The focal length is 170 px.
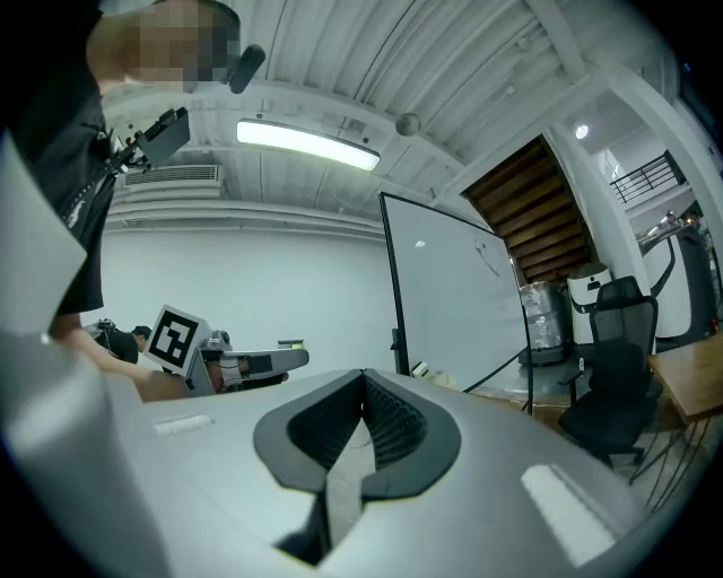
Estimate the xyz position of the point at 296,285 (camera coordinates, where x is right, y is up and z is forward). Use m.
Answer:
(-0.847, 0.032, 2.098)

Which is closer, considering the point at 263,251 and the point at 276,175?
the point at 276,175

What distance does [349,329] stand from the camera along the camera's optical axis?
87.29 inches

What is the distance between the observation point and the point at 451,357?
0.58 meters

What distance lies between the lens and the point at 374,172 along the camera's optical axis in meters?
1.65

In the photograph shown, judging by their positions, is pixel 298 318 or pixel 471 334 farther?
pixel 298 318

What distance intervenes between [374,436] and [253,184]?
239.2 cm

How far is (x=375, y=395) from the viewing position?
0.09 metres

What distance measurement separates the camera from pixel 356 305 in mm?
2350

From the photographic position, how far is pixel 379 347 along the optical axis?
2310 mm

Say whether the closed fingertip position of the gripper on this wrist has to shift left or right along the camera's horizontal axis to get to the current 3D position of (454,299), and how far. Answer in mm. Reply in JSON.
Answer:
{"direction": "right", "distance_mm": 393}

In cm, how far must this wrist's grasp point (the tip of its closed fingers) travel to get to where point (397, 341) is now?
45.7

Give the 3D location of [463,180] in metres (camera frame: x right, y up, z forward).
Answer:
(1.084, 1.159, 1.502)

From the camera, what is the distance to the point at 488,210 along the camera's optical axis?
192.8 centimetres

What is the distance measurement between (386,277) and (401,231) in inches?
80.32

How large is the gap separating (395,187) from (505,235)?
5.672 ft

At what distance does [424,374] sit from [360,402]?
471 mm

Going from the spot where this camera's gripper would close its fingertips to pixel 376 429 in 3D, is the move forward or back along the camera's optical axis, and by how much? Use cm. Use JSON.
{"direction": "back", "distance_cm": 2.2}

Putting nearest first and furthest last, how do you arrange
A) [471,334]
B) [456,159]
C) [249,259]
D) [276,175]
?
1. [471,334]
2. [456,159]
3. [276,175]
4. [249,259]

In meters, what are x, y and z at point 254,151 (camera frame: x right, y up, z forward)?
(-1.053, 1.325, 1.235)

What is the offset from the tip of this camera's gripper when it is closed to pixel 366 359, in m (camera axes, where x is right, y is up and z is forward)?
(0.057, -0.916, 2.086)

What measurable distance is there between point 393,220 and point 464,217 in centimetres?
239.0

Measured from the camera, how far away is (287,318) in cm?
194.4

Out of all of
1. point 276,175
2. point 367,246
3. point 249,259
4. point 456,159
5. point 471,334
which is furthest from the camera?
point 367,246

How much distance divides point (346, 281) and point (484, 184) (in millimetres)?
2210

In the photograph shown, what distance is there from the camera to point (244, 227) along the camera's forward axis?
1888 millimetres
